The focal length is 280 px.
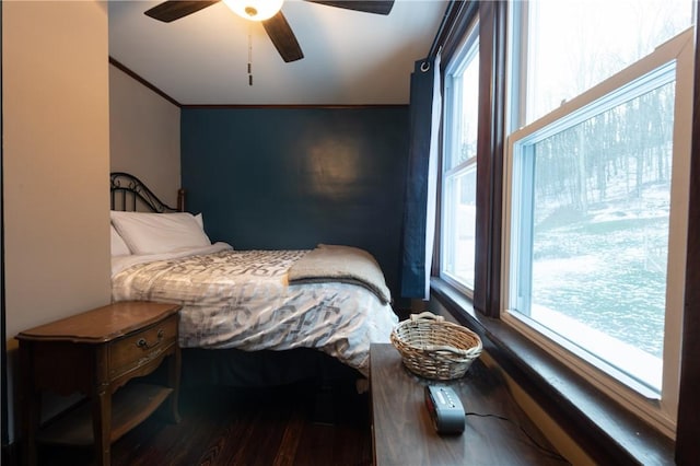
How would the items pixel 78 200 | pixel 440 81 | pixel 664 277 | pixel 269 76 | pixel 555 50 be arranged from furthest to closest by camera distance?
pixel 269 76, pixel 440 81, pixel 78 200, pixel 555 50, pixel 664 277

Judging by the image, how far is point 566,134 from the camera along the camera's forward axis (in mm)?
884

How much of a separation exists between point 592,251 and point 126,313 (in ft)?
5.86

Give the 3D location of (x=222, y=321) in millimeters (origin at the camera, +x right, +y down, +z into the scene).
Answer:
(-657, 454, 1466)

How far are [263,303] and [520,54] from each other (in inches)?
62.4

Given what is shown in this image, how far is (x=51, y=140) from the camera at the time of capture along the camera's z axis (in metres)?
1.22

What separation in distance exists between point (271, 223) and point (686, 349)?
312cm

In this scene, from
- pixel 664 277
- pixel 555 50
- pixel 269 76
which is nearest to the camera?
pixel 664 277

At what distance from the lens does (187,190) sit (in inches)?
126

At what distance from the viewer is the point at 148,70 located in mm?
2438

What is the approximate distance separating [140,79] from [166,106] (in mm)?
408

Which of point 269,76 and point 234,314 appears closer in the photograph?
point 234,314

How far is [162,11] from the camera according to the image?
1.49 metres

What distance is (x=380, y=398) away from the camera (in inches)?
30.4

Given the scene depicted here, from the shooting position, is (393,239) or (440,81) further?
(393,239)

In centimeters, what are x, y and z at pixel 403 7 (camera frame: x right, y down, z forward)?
(32, -135, 169)

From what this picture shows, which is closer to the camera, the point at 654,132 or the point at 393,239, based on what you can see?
the point at 654,132

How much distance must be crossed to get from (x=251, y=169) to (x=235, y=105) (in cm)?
71

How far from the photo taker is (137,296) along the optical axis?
1.51 meters

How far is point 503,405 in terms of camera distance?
77cm

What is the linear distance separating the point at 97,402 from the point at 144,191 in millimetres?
2115

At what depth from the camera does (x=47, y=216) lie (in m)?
1.21

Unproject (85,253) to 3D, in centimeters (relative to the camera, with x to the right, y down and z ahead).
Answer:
(-128, 10, 138)
